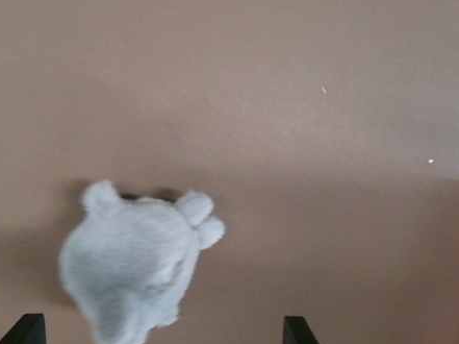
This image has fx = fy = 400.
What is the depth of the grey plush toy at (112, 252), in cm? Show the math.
True span ≈ 7.9 cm
Endpoints: (73, 230), (185, 292)
Apparent span = √((185 − 73)² + (292 − 230)²) = 128 px
Distance = focal length × true span / apparent span = 400 × 7.9 / 128 = 24.7 cm
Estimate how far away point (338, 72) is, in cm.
32.3
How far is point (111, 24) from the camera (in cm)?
26.9
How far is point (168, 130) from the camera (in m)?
0.29
